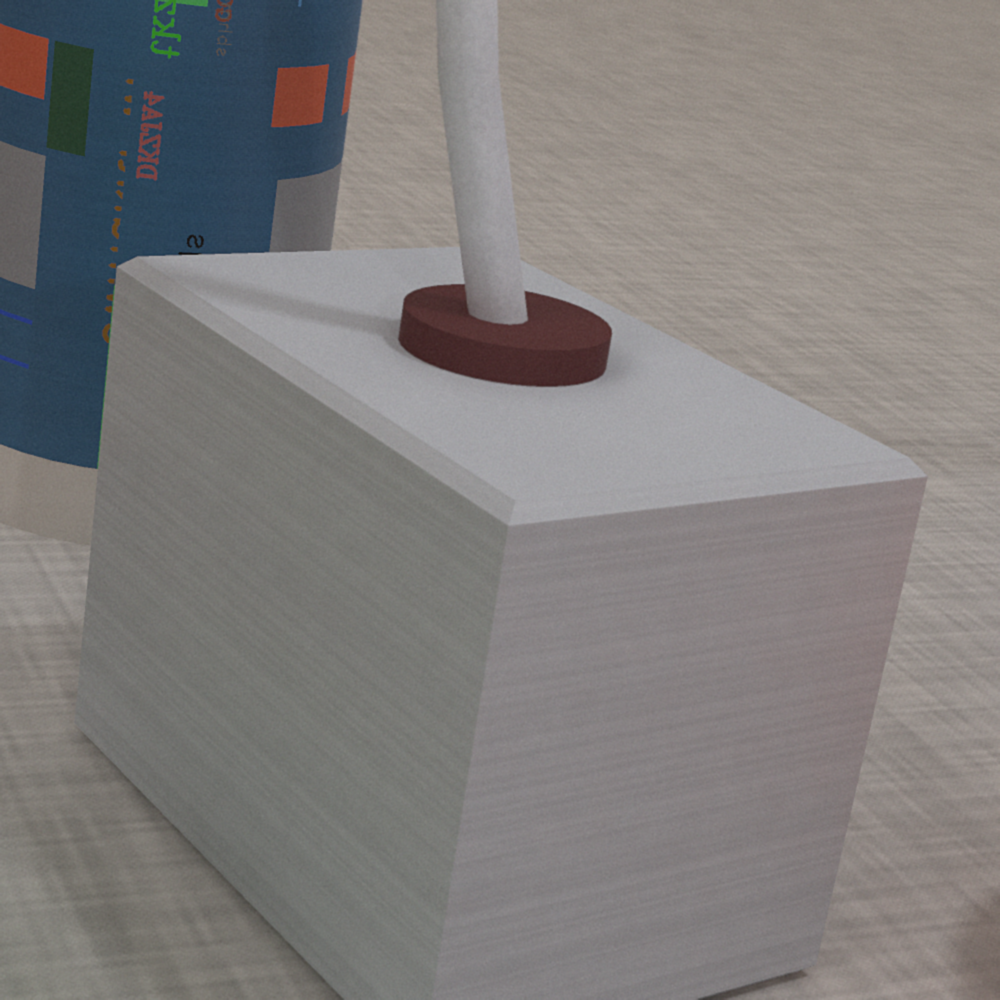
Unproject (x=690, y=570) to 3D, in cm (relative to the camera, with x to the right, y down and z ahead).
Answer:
(2.3, 0.8, 27.2)

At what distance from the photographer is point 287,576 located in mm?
293

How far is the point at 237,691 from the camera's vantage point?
307mm

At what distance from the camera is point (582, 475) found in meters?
0.266

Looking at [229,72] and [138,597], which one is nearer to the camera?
[138,597]

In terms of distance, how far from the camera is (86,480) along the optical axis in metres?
0.415

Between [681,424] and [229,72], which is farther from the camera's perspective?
[229,72]

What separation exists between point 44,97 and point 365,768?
164 millimetres

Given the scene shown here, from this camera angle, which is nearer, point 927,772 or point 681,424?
point 681,424

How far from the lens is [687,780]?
286 mm

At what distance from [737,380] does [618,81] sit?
2.181 feet

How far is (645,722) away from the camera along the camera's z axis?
0.278m

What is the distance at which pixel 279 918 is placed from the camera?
303 mm

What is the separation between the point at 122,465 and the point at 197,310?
0.105ft

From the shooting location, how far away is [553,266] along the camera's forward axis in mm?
657

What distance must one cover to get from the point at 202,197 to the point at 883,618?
0.523 ft

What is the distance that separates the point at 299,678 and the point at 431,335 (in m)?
0.047

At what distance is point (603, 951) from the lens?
11.39 inches

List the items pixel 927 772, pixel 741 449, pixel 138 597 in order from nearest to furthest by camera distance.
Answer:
pixel 741 449 → pixel 138 597 → pixel 927 772

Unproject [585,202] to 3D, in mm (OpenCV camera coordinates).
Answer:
(27, -96, 739)

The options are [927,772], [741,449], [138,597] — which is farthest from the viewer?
[927,772]

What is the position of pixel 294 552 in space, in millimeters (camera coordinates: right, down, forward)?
(-26, 7, 291)

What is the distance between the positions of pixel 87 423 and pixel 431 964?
167 mm
